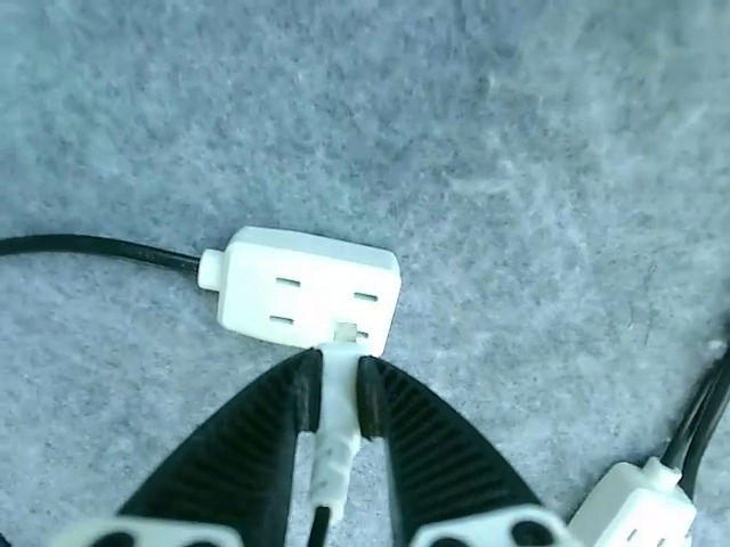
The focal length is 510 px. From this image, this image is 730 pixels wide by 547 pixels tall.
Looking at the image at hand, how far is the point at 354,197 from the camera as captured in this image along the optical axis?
0.486ft

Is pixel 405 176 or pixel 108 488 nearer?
pixel 405 176

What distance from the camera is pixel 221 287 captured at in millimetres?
144

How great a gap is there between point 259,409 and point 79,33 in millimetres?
105

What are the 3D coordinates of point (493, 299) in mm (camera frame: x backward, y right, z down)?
(-161, 36, 8)

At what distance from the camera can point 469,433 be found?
9.7 centimetres

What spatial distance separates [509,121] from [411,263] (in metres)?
0.049

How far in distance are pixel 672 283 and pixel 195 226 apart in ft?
0.477

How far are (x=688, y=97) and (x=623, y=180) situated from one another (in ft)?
0.085

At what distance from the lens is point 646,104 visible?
0.450ft

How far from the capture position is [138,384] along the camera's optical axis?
173 millimetres

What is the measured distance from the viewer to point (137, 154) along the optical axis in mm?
142

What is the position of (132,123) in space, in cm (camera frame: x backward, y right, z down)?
(-13.9, -6.6, -4.0)

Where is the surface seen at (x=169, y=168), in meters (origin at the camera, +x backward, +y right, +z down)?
(-0.144, -0.058, -0.029)

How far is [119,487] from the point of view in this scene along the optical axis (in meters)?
0.195

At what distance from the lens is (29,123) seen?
13.7cm

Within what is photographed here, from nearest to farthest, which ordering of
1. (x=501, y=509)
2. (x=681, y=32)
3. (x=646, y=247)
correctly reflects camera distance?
(x=501, y=509) < (x=681, y=32) < (x=646, y=247)

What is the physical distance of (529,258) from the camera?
155mm

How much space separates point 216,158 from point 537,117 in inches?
3.49

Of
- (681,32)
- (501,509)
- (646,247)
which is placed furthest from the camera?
(646,247)

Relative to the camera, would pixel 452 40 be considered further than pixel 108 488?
No

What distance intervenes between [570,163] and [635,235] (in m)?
0.031

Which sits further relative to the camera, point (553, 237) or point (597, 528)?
point (597, 528)
